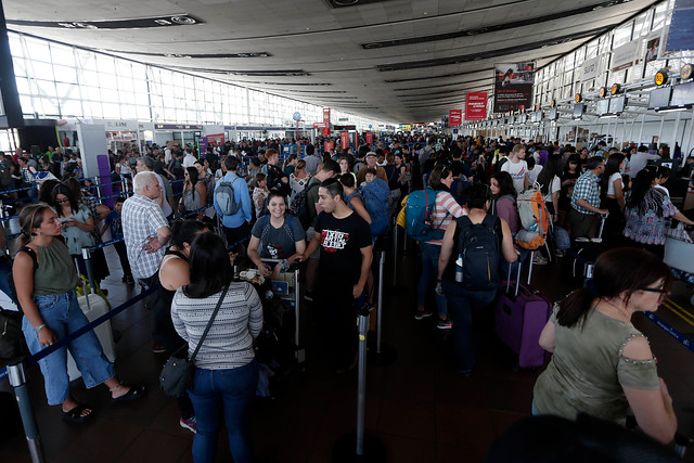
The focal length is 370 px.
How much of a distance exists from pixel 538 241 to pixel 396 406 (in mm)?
2445

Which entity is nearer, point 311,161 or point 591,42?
point 311,161

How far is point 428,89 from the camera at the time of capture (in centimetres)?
4325

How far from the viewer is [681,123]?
41.2ft

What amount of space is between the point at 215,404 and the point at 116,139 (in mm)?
18482

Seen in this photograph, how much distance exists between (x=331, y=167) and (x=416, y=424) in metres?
3.04

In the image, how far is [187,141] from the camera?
2256 centimetres

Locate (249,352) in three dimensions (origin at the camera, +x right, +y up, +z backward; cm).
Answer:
(-53, -67, -205)

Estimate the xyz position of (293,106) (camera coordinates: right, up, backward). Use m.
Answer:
(-9.23, 21.45, -64.38)

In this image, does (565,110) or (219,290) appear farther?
(565,110)

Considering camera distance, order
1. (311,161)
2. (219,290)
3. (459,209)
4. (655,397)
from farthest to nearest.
(311,161) → (459,209) → (219,290) → (655,397)

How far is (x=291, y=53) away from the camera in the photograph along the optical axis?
24656 millimetres

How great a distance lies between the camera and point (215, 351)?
1.95m

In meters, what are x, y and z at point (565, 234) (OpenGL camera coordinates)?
(2.92, -0.04, -5.01)

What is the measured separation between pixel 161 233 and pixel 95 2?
14779 millimetres

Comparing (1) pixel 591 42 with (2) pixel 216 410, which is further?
(1) pixel 591 42

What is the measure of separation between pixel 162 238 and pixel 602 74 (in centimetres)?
2344

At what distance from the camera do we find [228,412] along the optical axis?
6.77 ft

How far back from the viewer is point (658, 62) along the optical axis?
14156 millimetres

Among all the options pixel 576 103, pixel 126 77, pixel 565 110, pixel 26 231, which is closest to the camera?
pixel 26 231

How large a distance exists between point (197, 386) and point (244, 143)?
20.5m

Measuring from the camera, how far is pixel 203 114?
112 ft

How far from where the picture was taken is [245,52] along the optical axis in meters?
24.2
